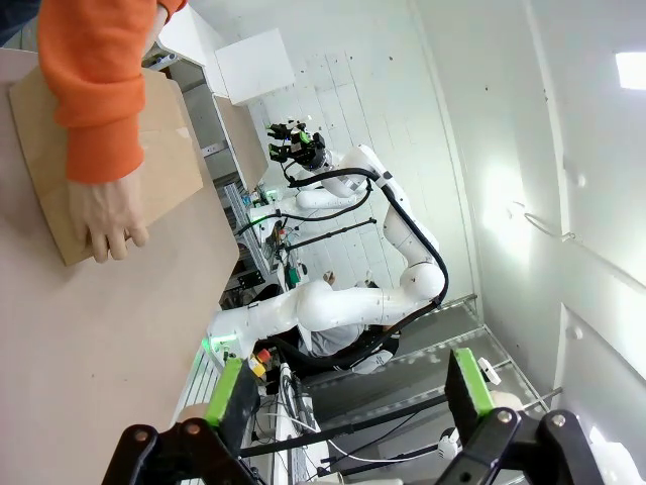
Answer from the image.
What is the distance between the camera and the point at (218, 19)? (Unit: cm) 273.3 cm
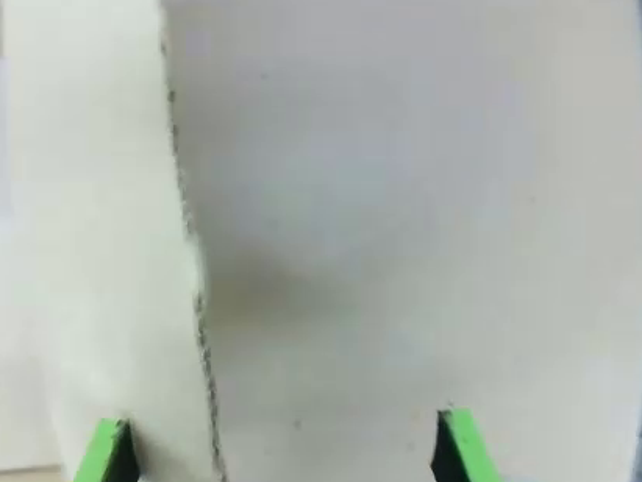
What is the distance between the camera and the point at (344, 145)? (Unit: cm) 32.4 cm
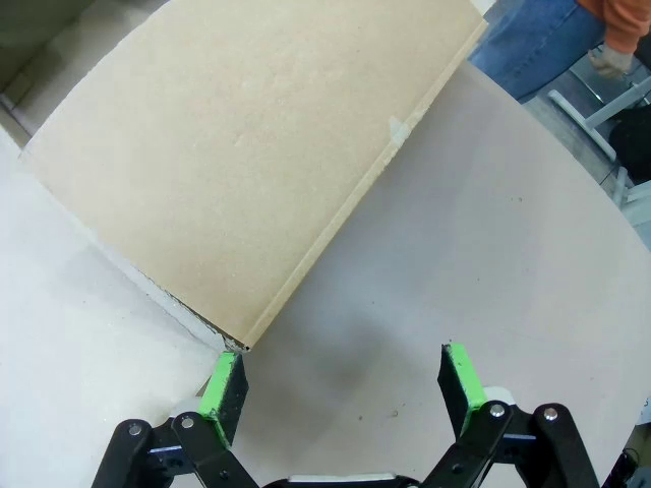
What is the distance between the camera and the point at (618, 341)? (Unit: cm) 28.5 cm
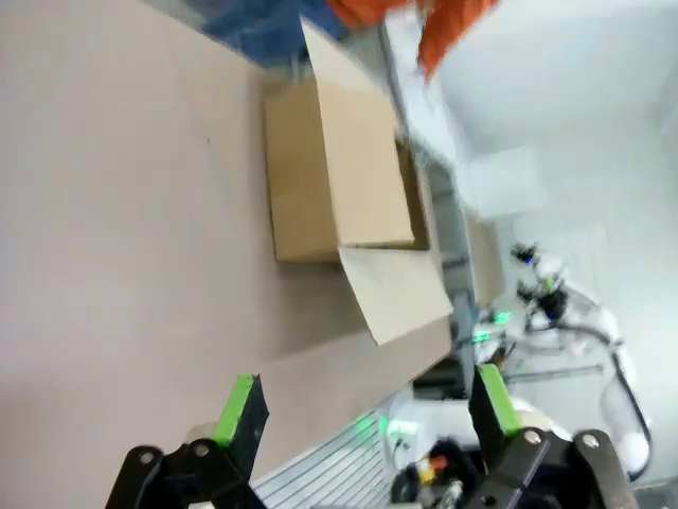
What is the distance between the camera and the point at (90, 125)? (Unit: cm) 31.1 cm
